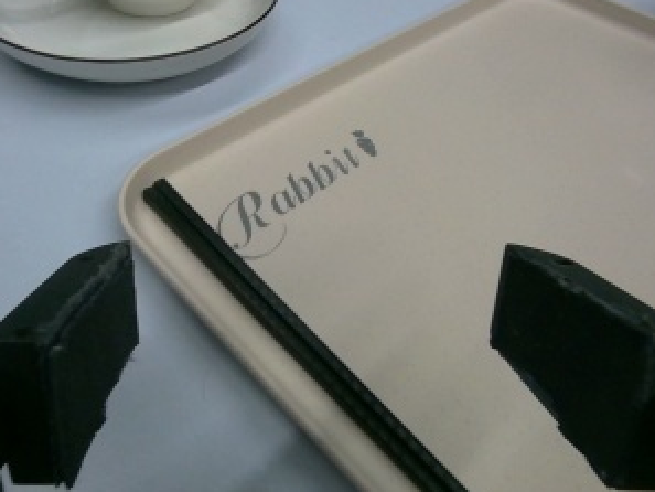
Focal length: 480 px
How far does the black strip at pixel <292, 340> lie from the point of view of this shot in cm? Tell me briefly.
Around 16.9cm.

How far does the point at <151, 265> lie from the point of view of this shot in cm? Tell me briefly.
Around 18.4cm.

How far does the point at <126, 259> lie from the point of view of this shot in cm? Tell me briefly.
Around 8.5cm.

How far does the point at <541, 387> lie from the point of view of this shot in cm? Tell me briefly.
Around 8.9cm.

How far does the point at <625, 179> lie from the point of view of this shot in cm? Tell me briefly.
Around 25.8cm.

How far does the point at <356, 137> lie from the point of view of this shot in cm? Tell me briefly.
Around 24.9cm.

Report the depth value at the point at <537, 243>. In cm, please. Tell me briefly.
Estimated at 22.1cm.

Q: distance between the point at <126, 259> and the black strip at pixel <292, 340> in cm? Tell me briefly.
roughly 9.3cm

